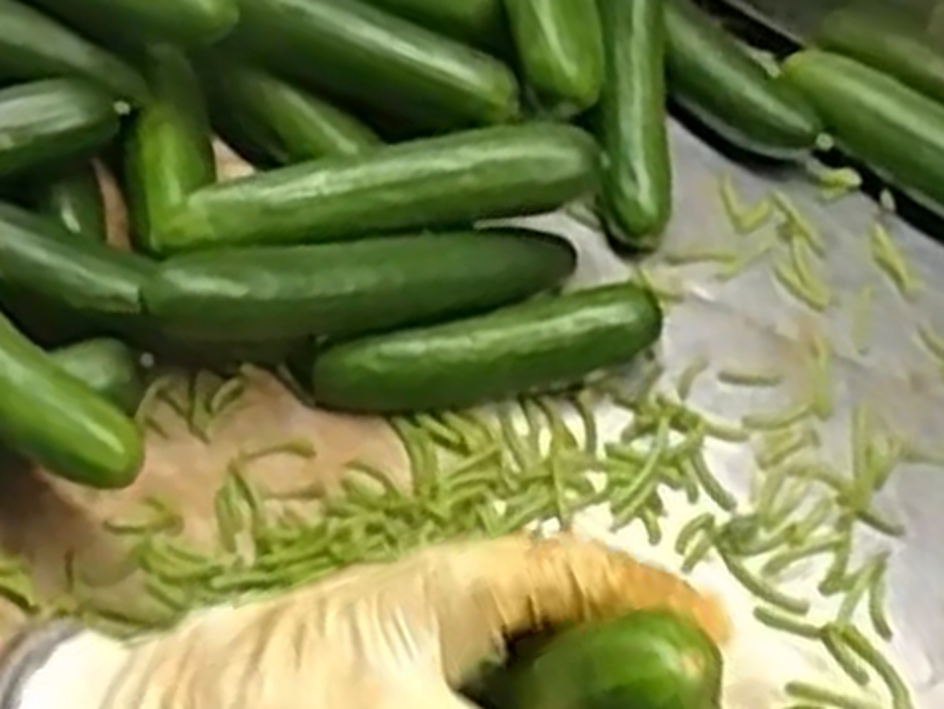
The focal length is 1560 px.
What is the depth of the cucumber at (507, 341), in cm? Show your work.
Endpoints: (311, 394), (662, 315)
Actual size: about 12.3 cm
Size in pixels = sqrt((662 - 311)^2 + (394 - 315)^2) = 360 px
Distance from the camera = focal length * actual size / size in pixels = 1560 * 12.3 / 360 = 53.3 cm
